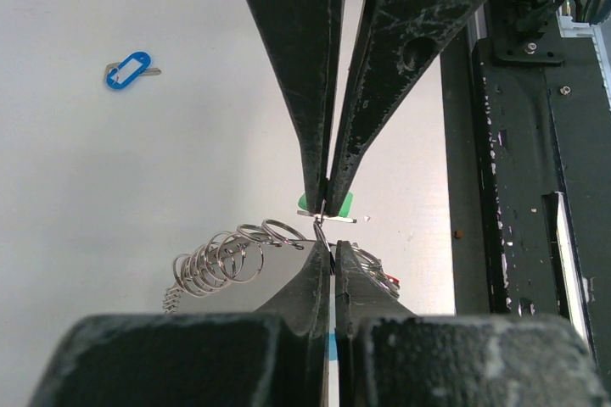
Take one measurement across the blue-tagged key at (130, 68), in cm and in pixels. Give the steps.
Real size: about 4.8 cm
Opposite edges: (109, 86), (148, 54)
Size in pixels = sqrt((148 - 109)^2 + (86 - 54)^2) = 50 px
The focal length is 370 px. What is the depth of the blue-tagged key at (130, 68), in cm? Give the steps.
Depth = focal length * real size / size in pixels = 370 * 4.8 / 50 = 35.5 cm
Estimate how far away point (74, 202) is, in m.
0.309
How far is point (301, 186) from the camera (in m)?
0.317
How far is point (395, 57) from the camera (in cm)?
8.3
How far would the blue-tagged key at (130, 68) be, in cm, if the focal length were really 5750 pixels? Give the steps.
Depth = focal length * real size / size in pixels = 5750 * 4.8 / 50 = 552.0 cm
